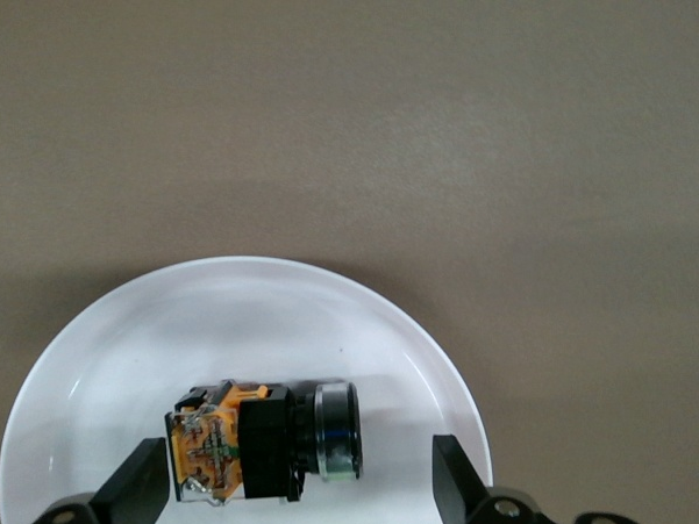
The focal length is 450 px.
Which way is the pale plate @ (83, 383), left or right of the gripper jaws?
left

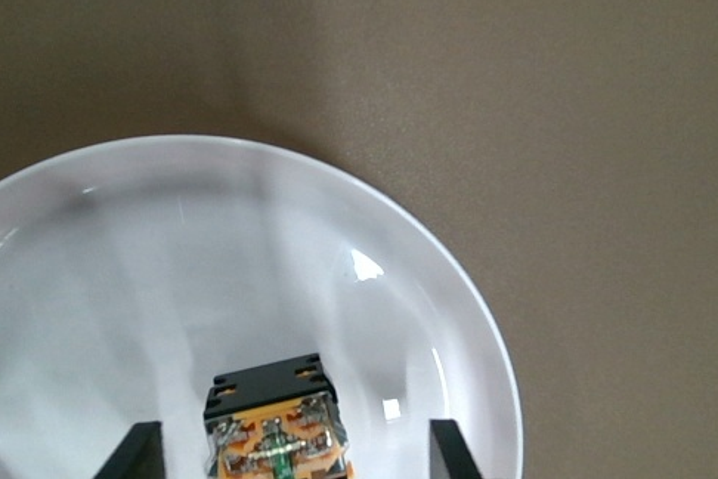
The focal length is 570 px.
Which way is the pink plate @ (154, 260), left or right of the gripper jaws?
left

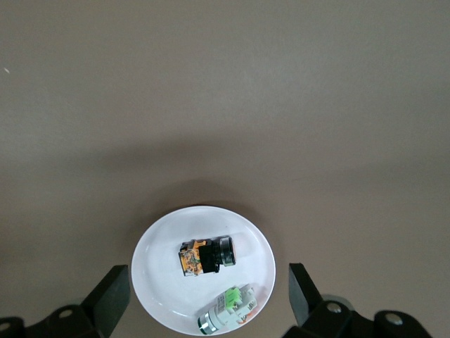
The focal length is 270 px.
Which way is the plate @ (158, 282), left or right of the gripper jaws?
left

